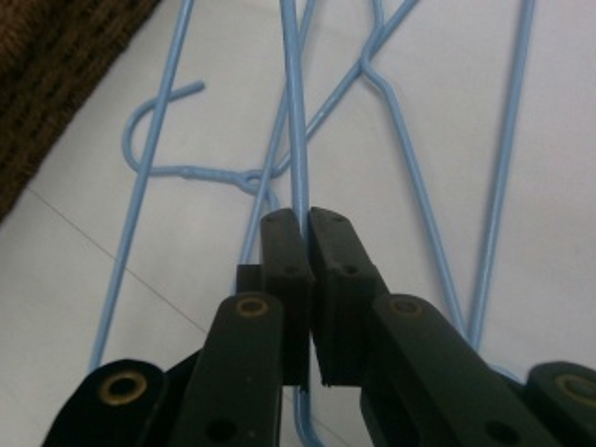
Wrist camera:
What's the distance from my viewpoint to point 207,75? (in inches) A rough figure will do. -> 9 inches
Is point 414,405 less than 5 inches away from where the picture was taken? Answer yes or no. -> Yes
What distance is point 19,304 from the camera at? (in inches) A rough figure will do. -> 9 inches
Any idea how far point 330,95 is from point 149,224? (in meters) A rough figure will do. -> 0.12 meters
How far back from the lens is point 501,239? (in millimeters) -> 178 millimeters
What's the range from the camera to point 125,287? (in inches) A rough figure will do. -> 8 inches
